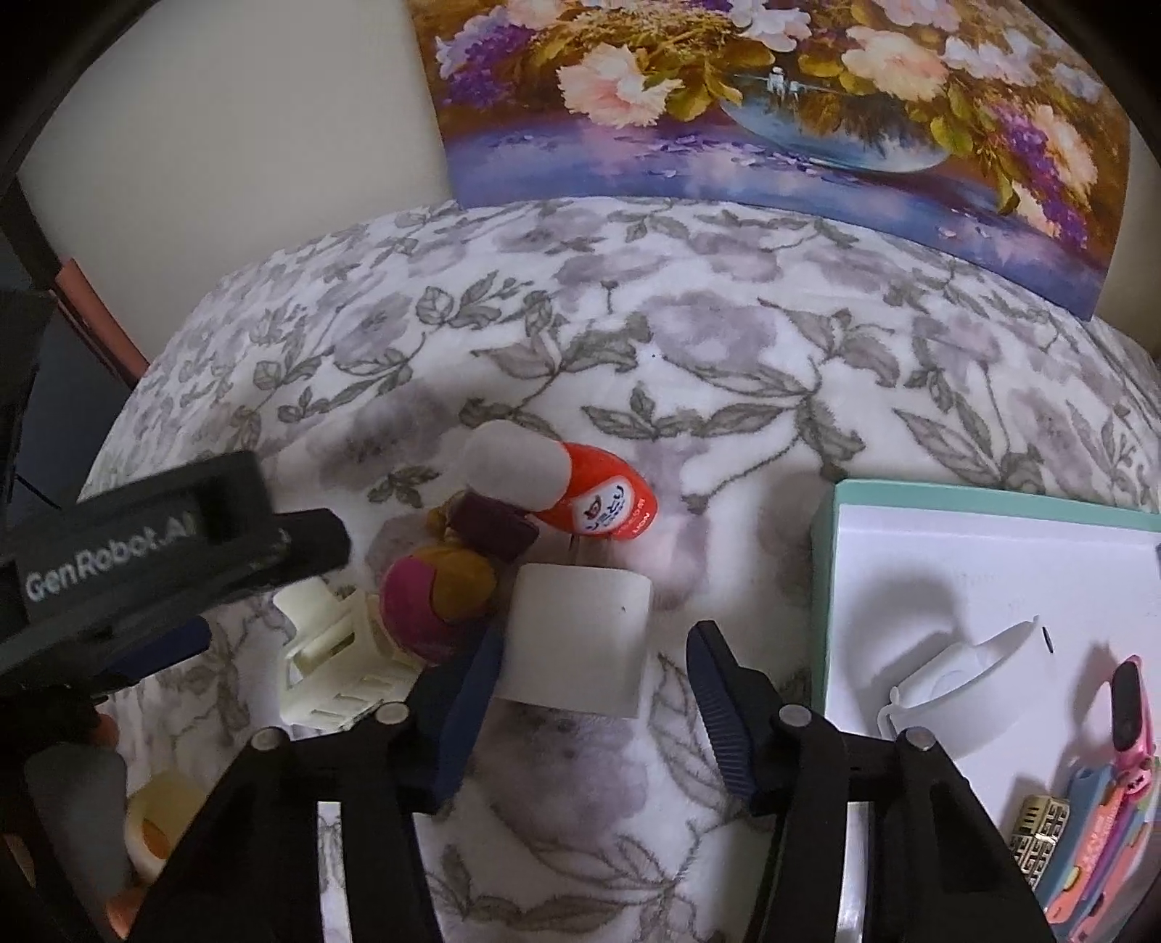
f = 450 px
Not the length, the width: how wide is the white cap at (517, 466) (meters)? Best guess: 0.019 meters.
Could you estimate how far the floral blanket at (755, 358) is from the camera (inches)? Depth: 7.2 inches.
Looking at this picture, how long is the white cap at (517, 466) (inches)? I'd say 1.1 inches.
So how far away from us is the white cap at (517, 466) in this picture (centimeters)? The depth is 10.7 centimeters.
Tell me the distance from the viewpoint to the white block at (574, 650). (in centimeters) Roughly 11.9 centimeters from the viewpoint.
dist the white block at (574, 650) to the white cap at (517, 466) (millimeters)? roughly 52 millimeters
